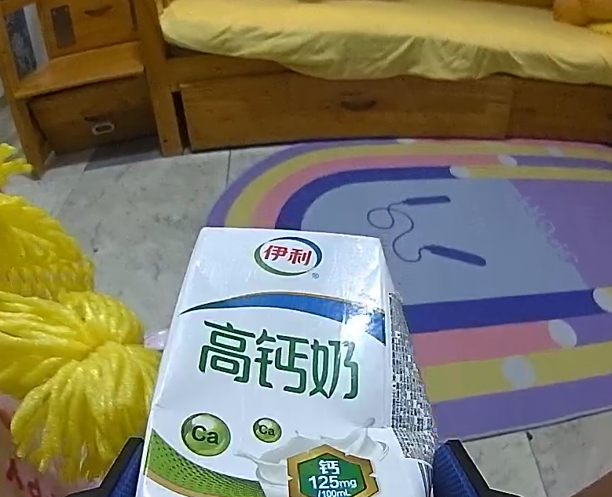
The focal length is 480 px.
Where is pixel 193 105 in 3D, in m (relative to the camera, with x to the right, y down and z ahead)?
(-0.298, -0.395, 1.258)

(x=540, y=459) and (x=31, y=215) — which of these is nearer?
(x=31, y=215)

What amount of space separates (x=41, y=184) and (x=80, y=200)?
0.229 meters

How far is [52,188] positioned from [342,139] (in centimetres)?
84.5

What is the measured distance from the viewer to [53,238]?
0.580 ft

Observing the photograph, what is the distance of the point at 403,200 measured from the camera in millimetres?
1097

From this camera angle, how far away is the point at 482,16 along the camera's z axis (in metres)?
1.389

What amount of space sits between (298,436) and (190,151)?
132.8 centimetres

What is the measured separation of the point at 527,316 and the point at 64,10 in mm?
1598

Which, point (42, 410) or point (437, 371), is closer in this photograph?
point (42, 410)

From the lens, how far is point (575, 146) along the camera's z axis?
1.368 metres

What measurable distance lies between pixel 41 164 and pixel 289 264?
1.485 metres

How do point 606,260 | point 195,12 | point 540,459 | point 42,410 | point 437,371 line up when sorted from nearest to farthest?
point 42,410
point 540,459
point 437,371
point 606,260
point 195,12

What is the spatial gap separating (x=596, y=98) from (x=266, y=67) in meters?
1.004

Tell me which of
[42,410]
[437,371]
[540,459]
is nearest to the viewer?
[42,410]

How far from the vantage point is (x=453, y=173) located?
1203 millimetres

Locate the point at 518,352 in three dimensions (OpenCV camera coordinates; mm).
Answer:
(354, 163, 738)

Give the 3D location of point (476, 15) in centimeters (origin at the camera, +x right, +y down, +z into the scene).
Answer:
(55.6, -79.2, 141.0)

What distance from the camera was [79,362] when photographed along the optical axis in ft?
0.435

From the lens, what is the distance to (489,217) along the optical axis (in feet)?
3.431

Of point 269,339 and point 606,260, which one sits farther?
point 606,260

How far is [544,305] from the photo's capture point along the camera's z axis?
822 mm

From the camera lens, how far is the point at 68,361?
13.2cm
